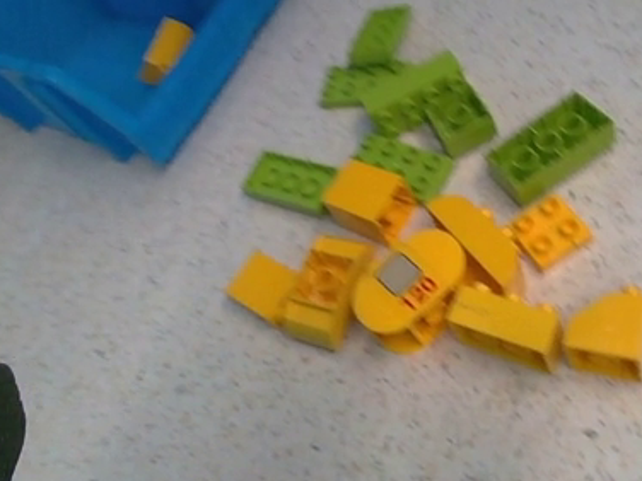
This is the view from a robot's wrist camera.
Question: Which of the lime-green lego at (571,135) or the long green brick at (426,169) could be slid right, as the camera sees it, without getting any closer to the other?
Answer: The lime-green lego

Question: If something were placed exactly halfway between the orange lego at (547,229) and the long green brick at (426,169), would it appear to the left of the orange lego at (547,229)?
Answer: Yes

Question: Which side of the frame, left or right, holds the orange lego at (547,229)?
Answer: Right

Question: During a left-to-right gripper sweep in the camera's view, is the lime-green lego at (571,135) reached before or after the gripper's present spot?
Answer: After

